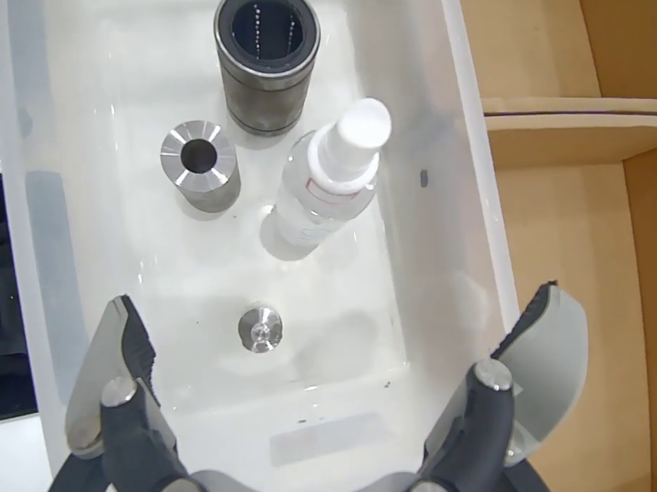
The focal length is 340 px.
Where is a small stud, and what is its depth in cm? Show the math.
Location: (261, 328)
Edge pixels: (252, 307), (269, 350)
Span in the image = √((269 - 252)² + (350 - 307)²) = 46 px
Real span ≈ 3.0 cm
Depth = focal length × real span / span in the image = 340 × 3.0 / 46 = 22.2 cm
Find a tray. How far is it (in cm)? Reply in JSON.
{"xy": [15, 212], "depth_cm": 11.8}
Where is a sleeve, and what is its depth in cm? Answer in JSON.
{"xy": [201, 164], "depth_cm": 18.4}
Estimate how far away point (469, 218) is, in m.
0.158
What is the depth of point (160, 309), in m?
0.215
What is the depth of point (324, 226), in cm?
15.3
